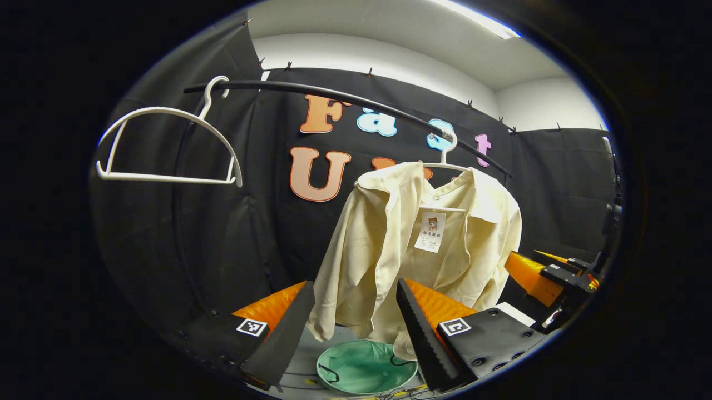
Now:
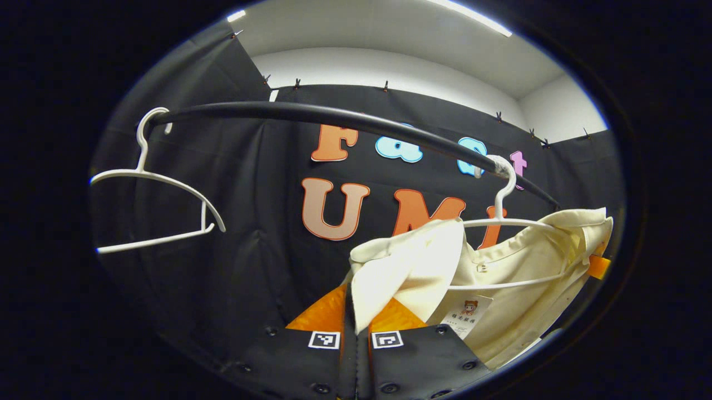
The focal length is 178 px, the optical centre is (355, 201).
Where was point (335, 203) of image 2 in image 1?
[320, 168]
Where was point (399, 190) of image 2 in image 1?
[375, 158]
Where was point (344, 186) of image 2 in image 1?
[328, 154]
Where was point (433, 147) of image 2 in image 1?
[404, 117]
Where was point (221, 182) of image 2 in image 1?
[217, 152]
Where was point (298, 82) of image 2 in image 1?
[289, 65]
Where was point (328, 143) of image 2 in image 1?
[315, 118]
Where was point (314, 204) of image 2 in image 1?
[300, 169]
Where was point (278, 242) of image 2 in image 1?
[266, 207]
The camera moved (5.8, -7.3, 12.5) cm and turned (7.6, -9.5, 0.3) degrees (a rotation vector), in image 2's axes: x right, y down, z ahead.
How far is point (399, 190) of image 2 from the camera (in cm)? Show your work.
In image 1: (375, 158)
Lens distortion: too large to triangulate
Depth ≈ 76.0 cm
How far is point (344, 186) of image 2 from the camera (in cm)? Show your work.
In image 1: (328, 154)
Lens distortion: too large to triangulate
Depth ≈ 79.6 cm
